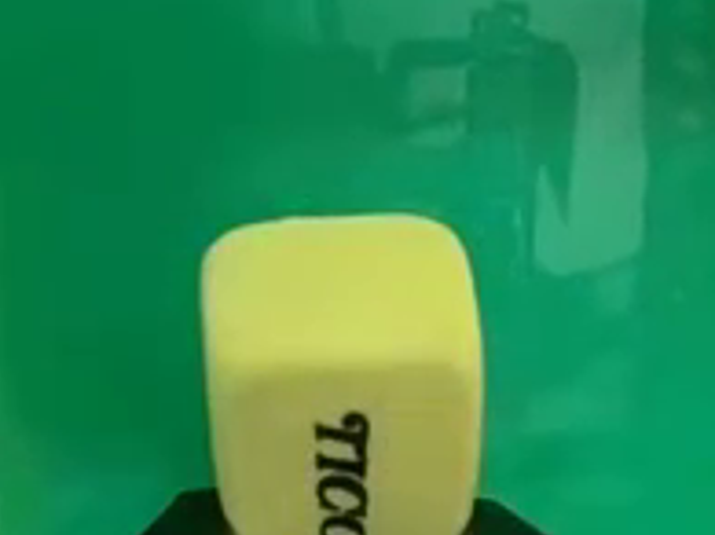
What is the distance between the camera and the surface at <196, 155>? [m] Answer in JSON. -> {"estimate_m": 0.12}
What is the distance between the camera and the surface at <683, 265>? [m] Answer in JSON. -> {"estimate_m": 0.13}
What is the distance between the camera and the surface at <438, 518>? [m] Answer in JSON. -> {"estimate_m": 0.09}
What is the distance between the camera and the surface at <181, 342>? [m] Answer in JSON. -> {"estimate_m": 0.12}
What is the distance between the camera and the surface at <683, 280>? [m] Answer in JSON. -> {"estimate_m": 0.13}
